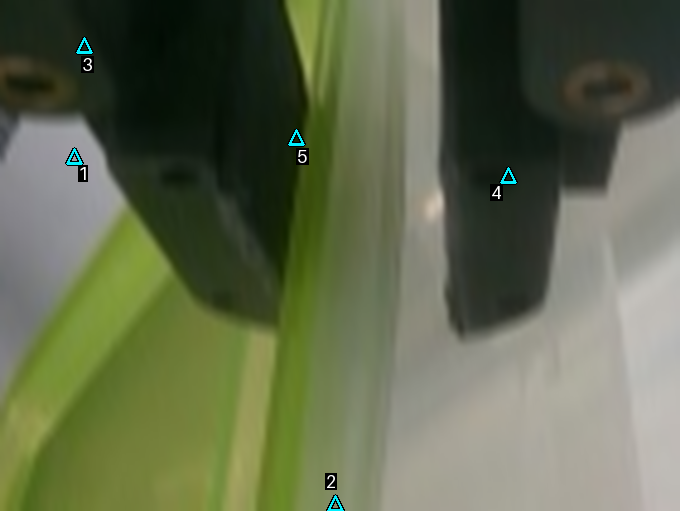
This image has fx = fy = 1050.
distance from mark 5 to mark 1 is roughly 7.2 inches
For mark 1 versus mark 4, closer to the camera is mark 4.
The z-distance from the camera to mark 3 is 2.9 inches.
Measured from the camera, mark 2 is 3.7 inches away.
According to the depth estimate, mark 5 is 4.1 inches from the camera.
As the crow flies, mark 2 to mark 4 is 1.3 inches.
